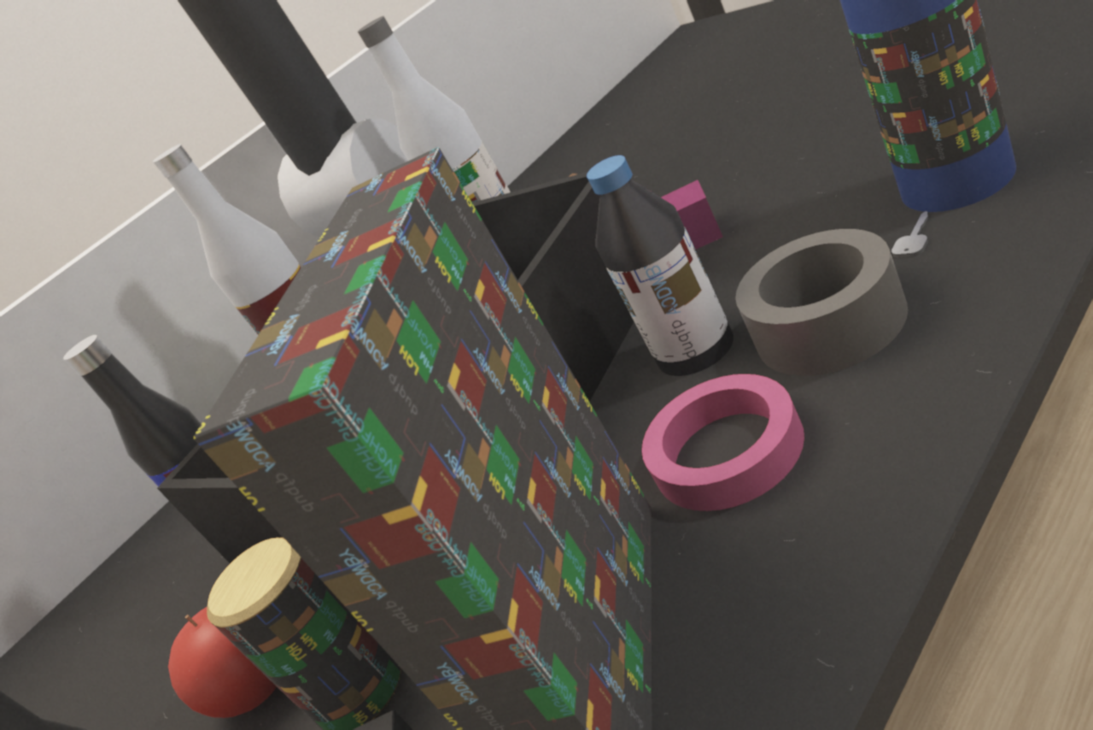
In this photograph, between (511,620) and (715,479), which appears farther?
(715,479)

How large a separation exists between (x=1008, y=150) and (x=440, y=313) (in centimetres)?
52.1

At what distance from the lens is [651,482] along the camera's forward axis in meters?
0.63

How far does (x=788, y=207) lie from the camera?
2.746ft

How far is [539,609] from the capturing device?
396mm

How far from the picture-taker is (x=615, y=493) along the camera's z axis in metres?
0.55

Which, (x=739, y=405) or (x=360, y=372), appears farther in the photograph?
(x=739, y=405)

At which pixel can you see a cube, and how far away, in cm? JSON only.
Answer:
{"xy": [695, 214], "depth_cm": 83.8}

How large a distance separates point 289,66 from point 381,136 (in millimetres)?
116

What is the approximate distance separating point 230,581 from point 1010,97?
0.76 metres

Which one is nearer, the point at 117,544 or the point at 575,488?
the point at 575,488

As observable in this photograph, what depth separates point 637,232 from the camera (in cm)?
64.2

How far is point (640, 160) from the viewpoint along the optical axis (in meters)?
1.10

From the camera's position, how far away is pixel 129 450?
735 mm

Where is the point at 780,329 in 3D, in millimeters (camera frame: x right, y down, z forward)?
(161, -24, 619)

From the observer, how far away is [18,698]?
2.627ft

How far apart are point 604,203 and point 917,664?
80.7 centimetres

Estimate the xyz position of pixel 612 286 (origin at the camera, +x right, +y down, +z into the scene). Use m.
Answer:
(0.058, -0.068, 0.784)
